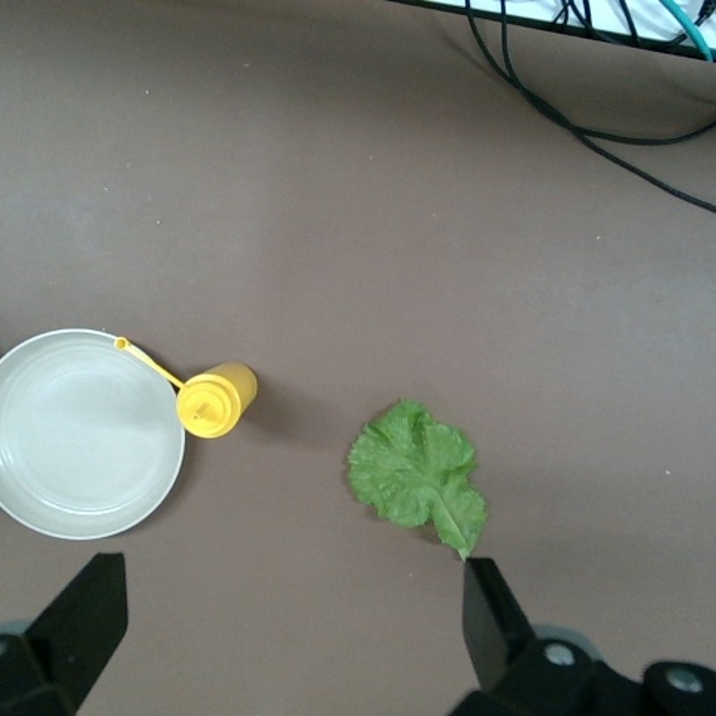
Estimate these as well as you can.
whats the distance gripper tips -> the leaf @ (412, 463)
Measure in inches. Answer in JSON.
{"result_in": 16.2}
